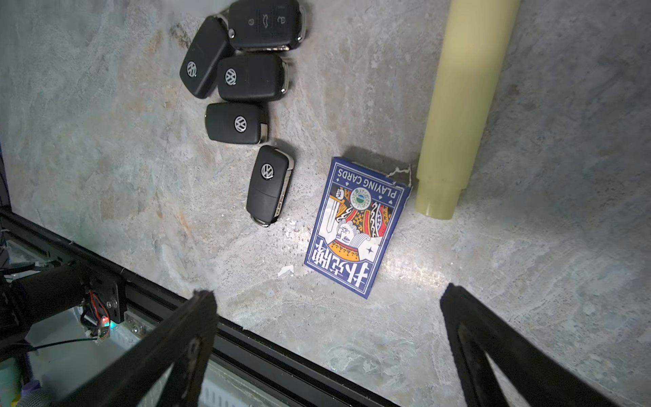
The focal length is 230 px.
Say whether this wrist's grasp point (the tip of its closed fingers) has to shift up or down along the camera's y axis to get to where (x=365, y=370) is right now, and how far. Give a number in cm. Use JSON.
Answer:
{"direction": "down", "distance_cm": 8.7}

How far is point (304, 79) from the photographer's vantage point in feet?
0.645

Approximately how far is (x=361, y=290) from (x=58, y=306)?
17.70 inches

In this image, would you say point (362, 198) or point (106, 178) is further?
point (106, 178)

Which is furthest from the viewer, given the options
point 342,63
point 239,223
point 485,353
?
point 239,223

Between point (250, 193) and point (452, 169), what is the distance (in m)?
0.163

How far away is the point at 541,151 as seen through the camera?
0.146 m

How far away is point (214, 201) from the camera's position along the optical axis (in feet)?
0.801

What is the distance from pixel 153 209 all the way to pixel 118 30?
20.2 centimetres

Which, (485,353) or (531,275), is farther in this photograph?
(531,275)

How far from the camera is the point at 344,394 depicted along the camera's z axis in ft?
0.691

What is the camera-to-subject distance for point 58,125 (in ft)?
1.095

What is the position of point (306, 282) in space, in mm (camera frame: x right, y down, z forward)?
(-19, 70, 214)

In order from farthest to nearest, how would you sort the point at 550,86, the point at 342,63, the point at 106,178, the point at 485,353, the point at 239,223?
the point at 106,178 → the point at 239,223 → the point at 342,63 → the point at 550,86 → the point at 485,353

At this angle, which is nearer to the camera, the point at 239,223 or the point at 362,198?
the point at 362,198

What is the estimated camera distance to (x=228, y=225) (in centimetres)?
24.0

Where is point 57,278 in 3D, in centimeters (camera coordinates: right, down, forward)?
(-39.5, 10.5, 33.4)

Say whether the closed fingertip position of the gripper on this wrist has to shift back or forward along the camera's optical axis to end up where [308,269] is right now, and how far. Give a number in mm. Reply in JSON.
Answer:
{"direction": "forward", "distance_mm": 117}

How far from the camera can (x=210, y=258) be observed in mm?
253

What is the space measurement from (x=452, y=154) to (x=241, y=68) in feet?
0.596

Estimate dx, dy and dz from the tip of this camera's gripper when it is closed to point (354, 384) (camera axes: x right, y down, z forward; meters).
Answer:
(0.024, 0.106, 0.116)

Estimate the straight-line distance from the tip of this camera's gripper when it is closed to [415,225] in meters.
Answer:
0.110

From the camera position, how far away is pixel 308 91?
0.196m

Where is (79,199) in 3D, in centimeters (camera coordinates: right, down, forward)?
(-35.9, -0.3, 33.0)

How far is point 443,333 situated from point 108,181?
1.374 feet

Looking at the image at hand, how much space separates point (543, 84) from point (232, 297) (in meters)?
0.307

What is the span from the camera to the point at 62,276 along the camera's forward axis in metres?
0.338
